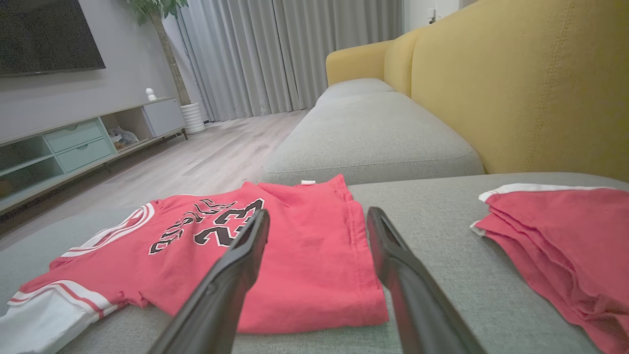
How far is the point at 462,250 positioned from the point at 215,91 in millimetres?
4091

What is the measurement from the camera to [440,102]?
0.884 metres

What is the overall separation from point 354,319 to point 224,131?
10.464 ft

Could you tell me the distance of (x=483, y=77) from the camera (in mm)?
568

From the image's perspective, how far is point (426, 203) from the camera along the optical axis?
12.04 inches

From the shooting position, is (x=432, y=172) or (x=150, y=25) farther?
(x=150, y=25)

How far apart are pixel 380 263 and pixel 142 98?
339.9 cm

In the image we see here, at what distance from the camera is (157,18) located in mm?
2619

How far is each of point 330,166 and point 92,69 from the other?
2.702m

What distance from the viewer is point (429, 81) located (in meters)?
1.013

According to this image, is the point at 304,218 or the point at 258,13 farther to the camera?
the point at 258,13

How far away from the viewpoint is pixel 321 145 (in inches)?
25.88

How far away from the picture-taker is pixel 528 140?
45.4 cm

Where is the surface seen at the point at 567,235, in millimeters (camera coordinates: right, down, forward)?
(195, 30, 178)

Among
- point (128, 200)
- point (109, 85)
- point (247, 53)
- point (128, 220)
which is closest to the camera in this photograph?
point (128, 220)

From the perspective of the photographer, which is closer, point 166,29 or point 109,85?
point 109,85

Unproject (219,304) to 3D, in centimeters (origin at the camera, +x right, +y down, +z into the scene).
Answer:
(-2.6, 2.9, 6.5)

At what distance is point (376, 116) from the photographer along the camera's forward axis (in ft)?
2.710

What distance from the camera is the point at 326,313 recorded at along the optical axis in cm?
16.7

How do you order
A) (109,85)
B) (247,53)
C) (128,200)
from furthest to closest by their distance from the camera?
(247,53) → (109,85) → (128,200)

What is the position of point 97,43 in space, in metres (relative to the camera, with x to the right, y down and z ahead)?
(-2.052, -1.442, 2.166)

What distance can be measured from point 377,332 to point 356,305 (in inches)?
0.92

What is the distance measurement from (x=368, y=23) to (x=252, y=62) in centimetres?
161.7
